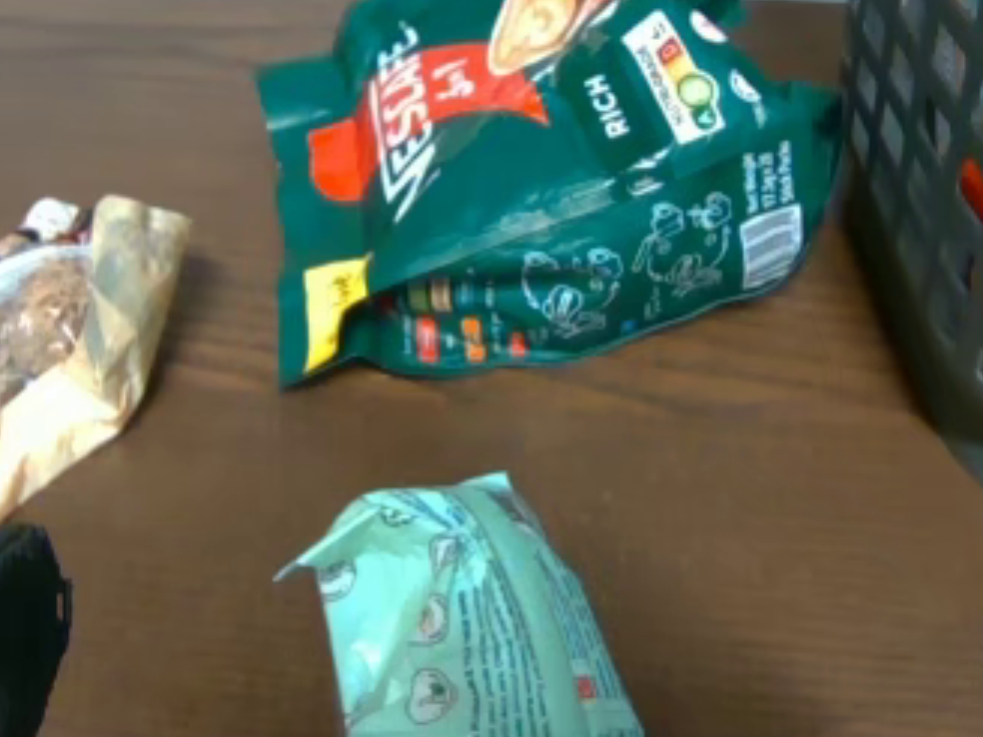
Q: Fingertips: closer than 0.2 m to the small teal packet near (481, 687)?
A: yes
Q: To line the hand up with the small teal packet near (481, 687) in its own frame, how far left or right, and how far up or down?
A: left 0.010 m; down 0.101 m
